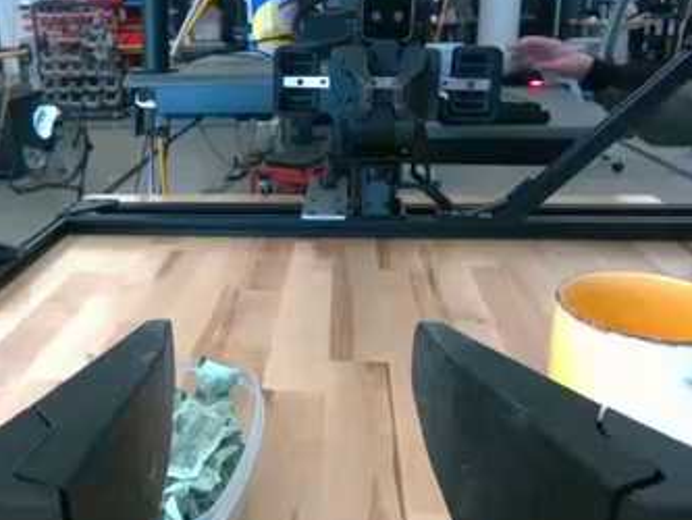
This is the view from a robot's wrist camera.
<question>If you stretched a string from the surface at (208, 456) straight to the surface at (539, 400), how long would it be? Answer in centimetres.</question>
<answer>The vector from the surface at (208, 456) to the surface at (539, 400) has a length of 23.5 cm.</answer>
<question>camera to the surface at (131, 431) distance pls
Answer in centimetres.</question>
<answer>The surface at (131, 431) has a depth from the camera of 7.5 cm.</answer>
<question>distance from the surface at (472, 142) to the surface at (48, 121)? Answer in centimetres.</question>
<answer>The distance from the surface at (472, 142) to the surface at (48, 121) is 285.2 cm.</answer>
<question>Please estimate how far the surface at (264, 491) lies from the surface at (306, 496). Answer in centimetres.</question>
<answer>distance from the surface at (264, 491) to the surface at (306, 496) is roughly 1.9 cm</answer>
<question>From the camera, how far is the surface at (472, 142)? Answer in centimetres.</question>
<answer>The scene depth at the surface at (472, 142) is 75.3 cm.</answer>
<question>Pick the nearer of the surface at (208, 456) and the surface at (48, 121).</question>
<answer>Looking at the surface at (208, 456) and the surface at (48, 121), what sits nearer the lens is the surface at (208, 456).</answer>
